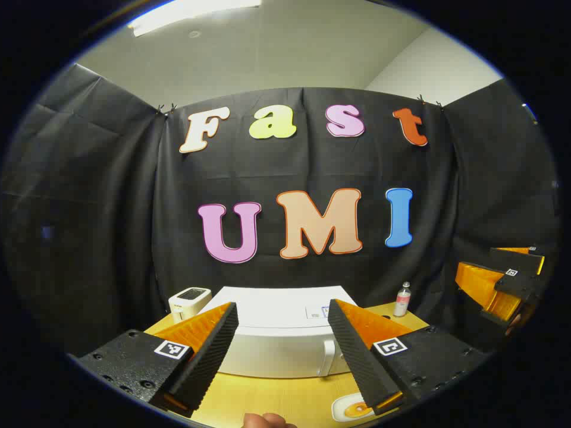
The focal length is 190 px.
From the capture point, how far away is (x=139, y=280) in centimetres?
66.9

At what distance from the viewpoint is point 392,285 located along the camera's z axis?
0.701 meters

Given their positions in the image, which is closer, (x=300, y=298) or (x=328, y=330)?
(x=328, y=330)

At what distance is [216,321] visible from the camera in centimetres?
10.4

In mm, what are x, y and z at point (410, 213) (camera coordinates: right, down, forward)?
(561, -5, 720)

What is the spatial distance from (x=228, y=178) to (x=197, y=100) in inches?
26.64

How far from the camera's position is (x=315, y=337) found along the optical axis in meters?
0.300

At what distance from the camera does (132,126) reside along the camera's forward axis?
625 millimetres

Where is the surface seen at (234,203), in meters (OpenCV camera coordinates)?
(-0.214, -0.053, 0.771)

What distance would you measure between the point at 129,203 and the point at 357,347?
975 mm

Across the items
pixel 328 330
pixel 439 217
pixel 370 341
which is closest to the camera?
pixel 370 341

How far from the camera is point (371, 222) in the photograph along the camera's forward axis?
29.03 inches

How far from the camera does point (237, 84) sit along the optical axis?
34.38 inches

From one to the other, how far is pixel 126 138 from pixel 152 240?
0.604 m

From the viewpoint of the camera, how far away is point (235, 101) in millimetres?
823

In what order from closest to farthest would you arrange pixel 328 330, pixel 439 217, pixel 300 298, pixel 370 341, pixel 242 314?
pixel 370 341
pixel 328 330
pixel 242 314
pixel 300 298
pixel 439 217

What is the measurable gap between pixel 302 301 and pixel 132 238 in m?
0.800

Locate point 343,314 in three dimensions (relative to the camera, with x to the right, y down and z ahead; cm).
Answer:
(4.2, 8.0, 11.2)

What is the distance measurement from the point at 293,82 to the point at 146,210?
1168 mm

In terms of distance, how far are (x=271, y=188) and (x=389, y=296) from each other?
30.32 inches

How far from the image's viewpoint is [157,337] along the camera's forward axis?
6.1cm

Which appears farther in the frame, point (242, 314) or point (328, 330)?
point (242, 314)
